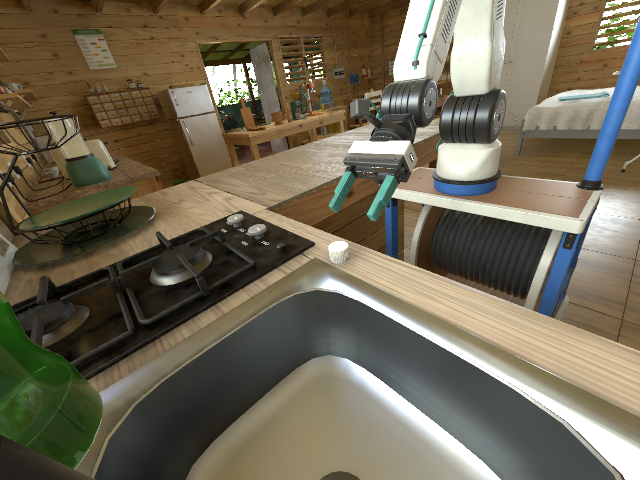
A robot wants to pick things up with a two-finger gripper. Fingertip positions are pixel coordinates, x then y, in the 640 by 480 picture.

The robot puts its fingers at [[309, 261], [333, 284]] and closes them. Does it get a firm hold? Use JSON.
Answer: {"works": false, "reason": "misses"}

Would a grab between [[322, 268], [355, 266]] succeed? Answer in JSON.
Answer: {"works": false, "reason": "misses"}

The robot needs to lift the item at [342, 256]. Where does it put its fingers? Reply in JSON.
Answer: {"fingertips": [[324, 257], [355, 254]]}

